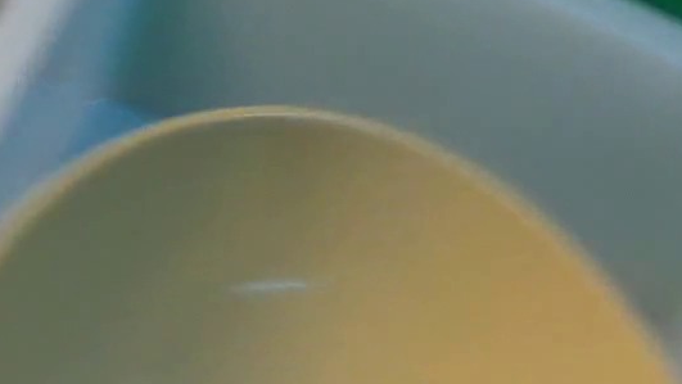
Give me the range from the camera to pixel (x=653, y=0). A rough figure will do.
around 55 cm
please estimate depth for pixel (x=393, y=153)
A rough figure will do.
around 32 cm
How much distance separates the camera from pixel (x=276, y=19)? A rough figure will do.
around 50 cm
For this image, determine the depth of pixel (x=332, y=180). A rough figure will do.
around 31 cm
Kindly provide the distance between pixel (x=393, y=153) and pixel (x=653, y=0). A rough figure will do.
around 27 cm
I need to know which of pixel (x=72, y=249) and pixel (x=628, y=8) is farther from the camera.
pixel (x=628, y=8)
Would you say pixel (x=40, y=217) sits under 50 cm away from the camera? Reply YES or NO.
YES
